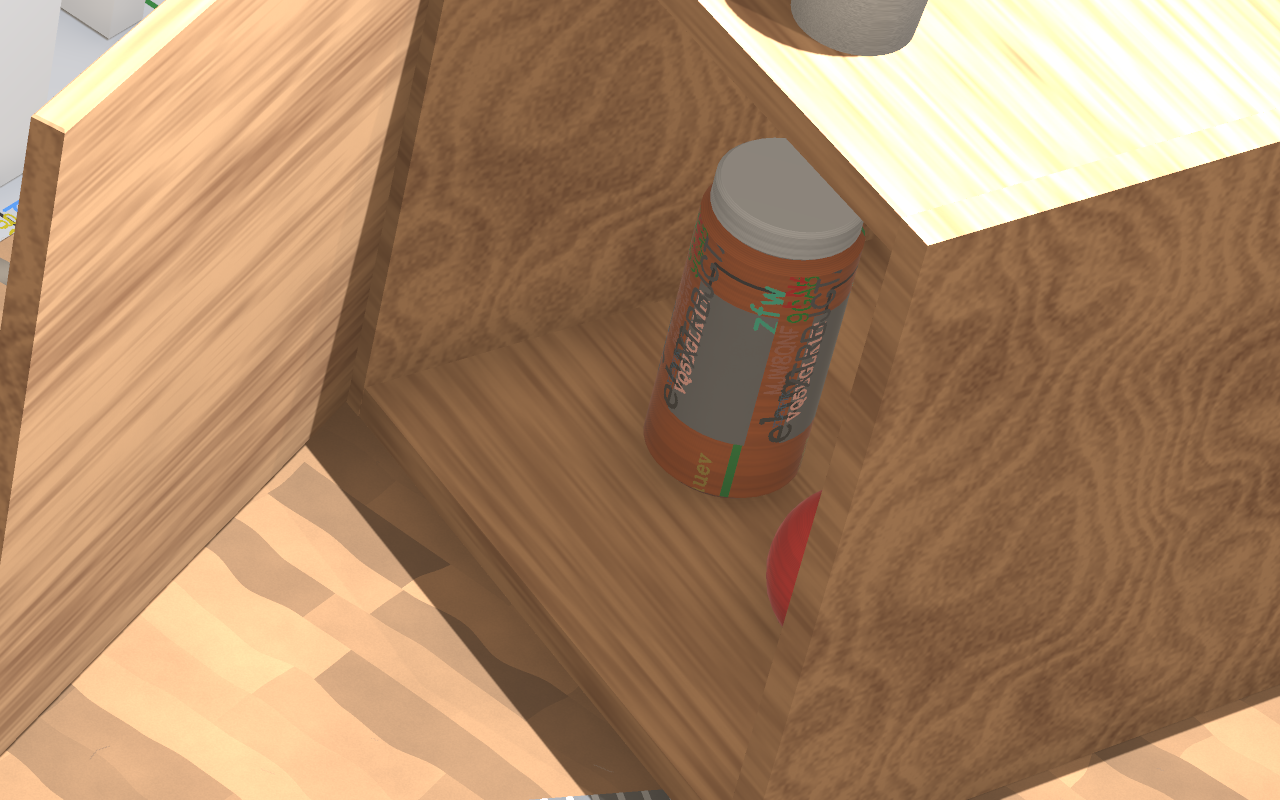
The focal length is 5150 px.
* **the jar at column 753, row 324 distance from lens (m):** 2.12
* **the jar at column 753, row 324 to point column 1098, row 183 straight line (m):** 0.28
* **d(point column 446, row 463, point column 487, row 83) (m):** 0.17
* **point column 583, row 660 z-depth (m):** 2.10
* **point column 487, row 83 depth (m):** 2.11
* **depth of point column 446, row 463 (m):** 2.17
